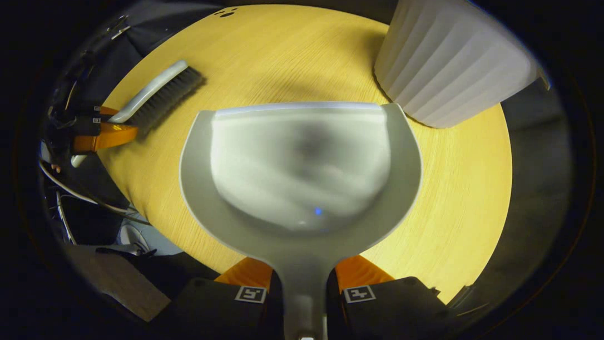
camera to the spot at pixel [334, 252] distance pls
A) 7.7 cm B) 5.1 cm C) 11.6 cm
C)
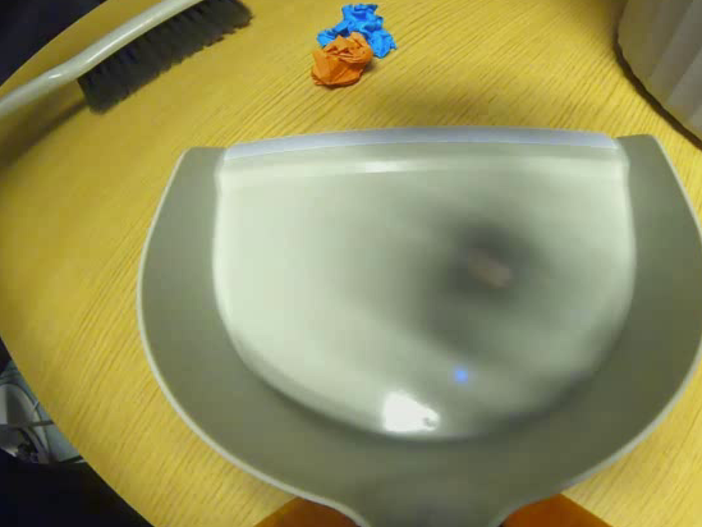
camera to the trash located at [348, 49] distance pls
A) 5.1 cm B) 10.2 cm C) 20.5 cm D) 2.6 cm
C)
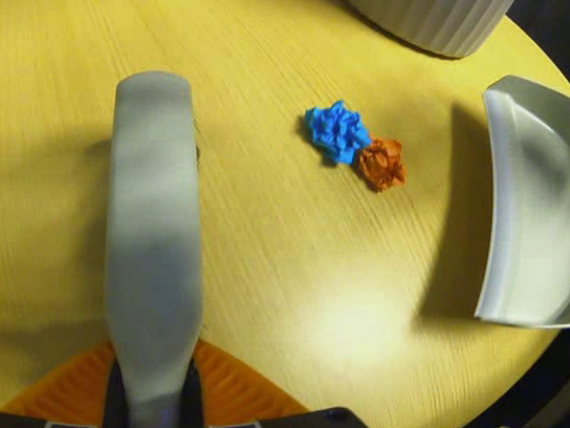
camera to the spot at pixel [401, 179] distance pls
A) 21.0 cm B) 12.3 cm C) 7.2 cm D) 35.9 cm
A)
